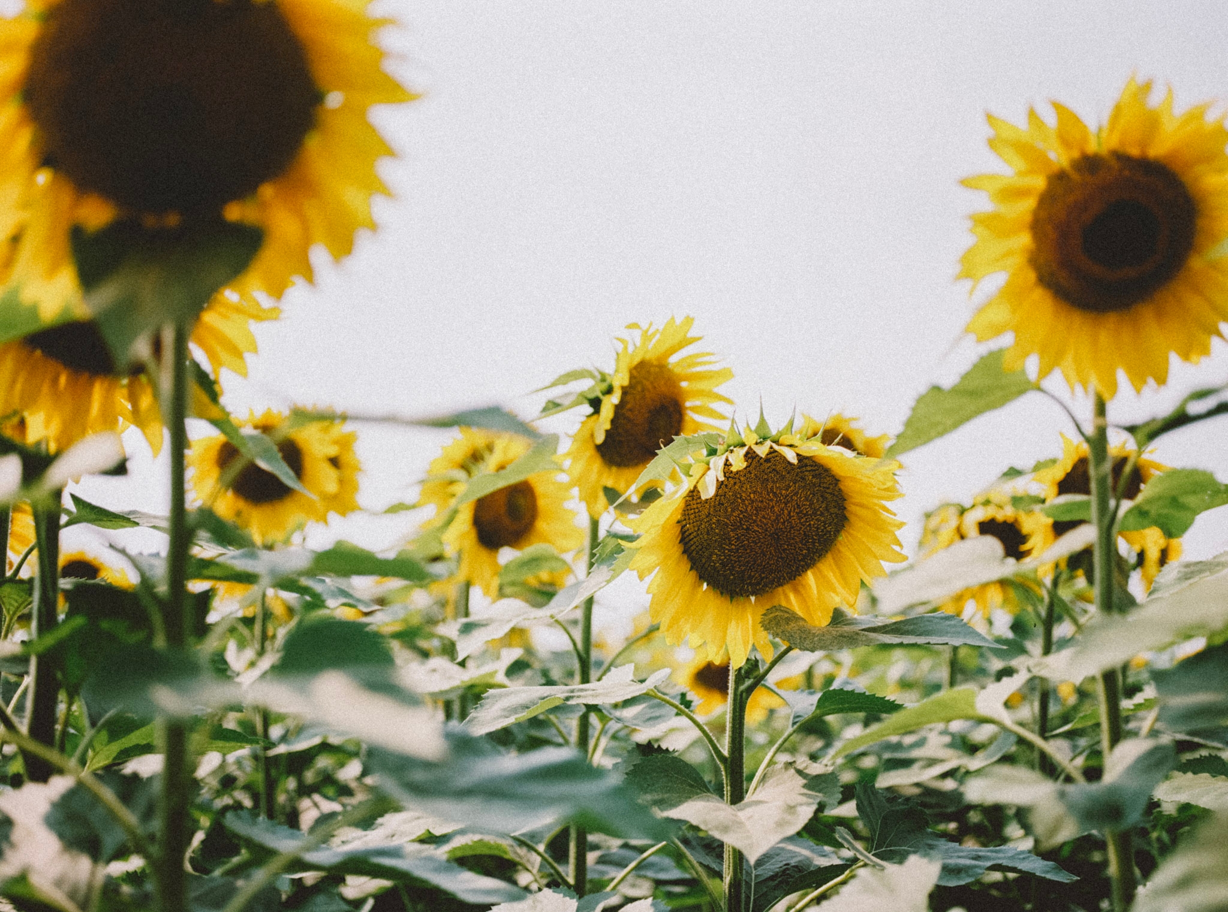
1. What's the depth to the sunflower at (x=763, y=539)? No need to be exact. Reply in plain English.
Along the camera's viewing axis, the sunflower at (x=763, y=539) is 95 cm out.
2. What's the depth to the green sunflower leaf at (x=870, y=630)? No need to be exact. Reply in plain English.
Along the camera's viewing axis, the green sunflower leaf at (x=870, y=630) is 84 cm out.
3. What's the depth to the sunlit leaf at (x=960, y=401)? No need to be exact. Reply in plain English.
Along the camera's viewing axis, the sunlit leaf at (x=960, y=401) is 70 cm out.
